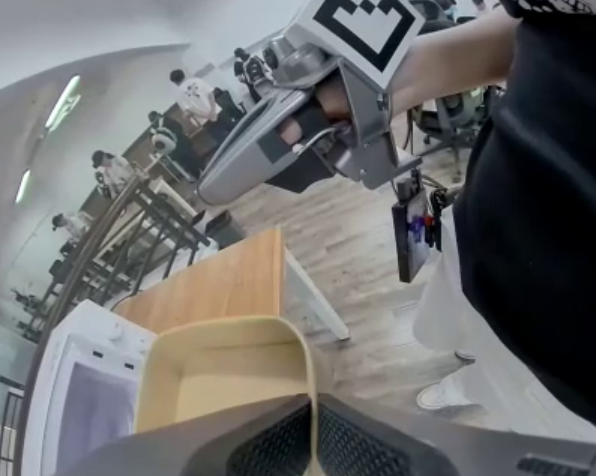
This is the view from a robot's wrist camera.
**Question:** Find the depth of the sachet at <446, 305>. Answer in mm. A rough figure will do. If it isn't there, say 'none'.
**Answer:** none

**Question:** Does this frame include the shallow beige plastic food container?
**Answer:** yes

